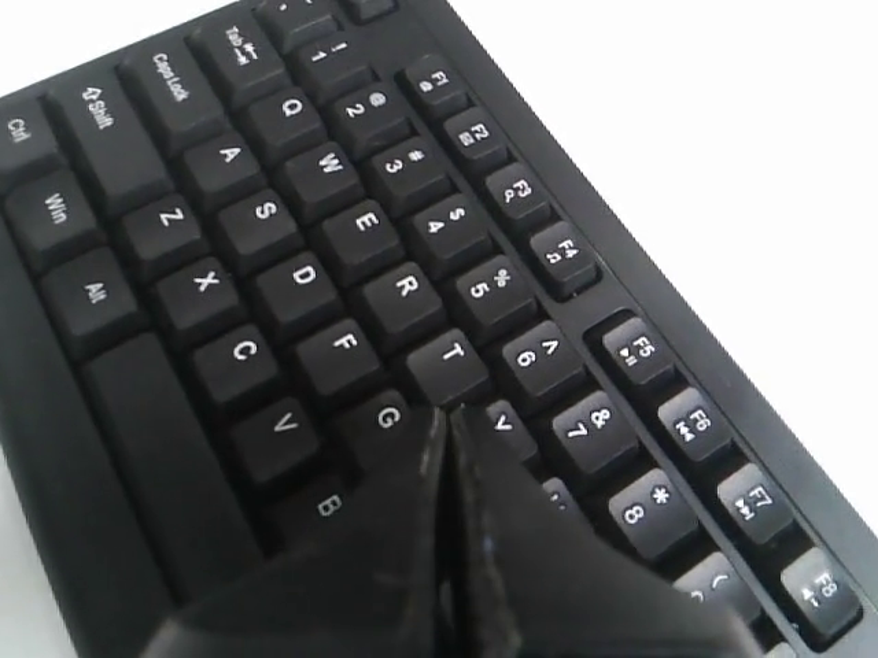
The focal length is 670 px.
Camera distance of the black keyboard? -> 6 inches from the camera.
